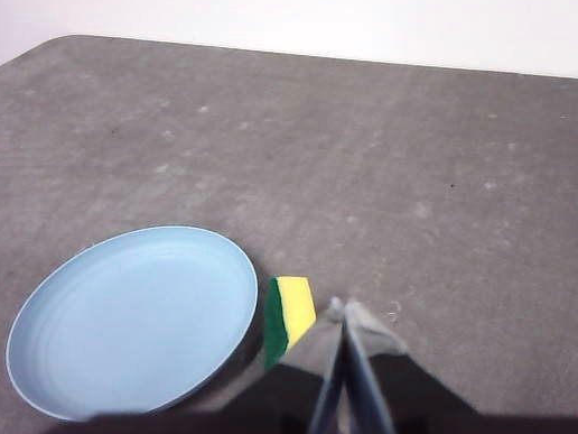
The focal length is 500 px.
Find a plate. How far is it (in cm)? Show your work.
Pixel: (138, 320)
Edges: (7, 349), (255, 297)
Apparent span = √((255 - 7)² + (349 - 297)²) = 253 px
True span ≈ 20.2 cm
Depth = focal length · true span / apparent span = 500 · 20.2 / 253 = 39.9 cm
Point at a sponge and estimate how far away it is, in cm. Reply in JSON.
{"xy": [289, 315], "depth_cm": 36.0}
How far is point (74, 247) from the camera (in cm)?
51.8
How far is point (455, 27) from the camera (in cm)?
73.7
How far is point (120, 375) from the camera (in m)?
0.399
